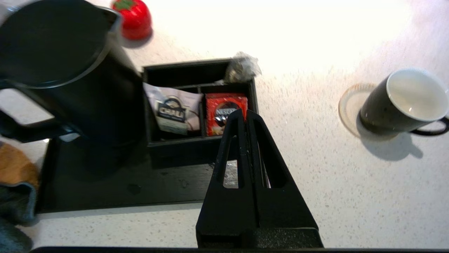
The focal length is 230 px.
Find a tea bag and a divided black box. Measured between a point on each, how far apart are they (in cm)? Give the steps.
Tea bag: pixel (242, 66), depth ≈ 33.5 cm
Divided black box: pixel (200, 102), depth ≈ 33.4 cm
Gap across the image ≈ 8.1 cm
Depth gap = 33.5 − 33.4 = 0.1 cm
Straight-line distance = √(gap across the image² + depth gap²) = √(8.1² + 0.1²) = 8.1 cm
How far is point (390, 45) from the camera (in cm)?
47.1
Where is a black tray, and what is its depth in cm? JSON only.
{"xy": [105, 190], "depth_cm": 36.2}
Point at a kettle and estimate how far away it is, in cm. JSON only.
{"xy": [59, 66], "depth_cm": 23.1}
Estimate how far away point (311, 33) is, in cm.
47.3
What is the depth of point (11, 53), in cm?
23.2
